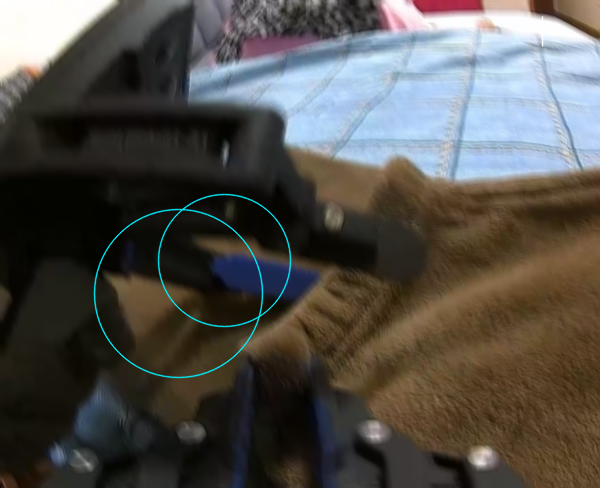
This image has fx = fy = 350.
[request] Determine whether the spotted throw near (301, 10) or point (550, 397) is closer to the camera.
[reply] point (550, 397)
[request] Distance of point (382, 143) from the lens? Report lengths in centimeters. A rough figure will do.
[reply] 37
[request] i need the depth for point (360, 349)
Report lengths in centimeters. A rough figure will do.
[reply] 14
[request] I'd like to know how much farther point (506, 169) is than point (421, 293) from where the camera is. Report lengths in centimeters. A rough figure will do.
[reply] 13
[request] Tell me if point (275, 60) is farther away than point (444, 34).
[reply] Yes
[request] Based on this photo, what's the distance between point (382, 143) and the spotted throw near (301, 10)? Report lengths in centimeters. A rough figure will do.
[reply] 91
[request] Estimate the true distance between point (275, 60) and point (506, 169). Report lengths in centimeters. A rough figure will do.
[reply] 60
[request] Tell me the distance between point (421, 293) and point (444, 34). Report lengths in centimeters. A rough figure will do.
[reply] 68
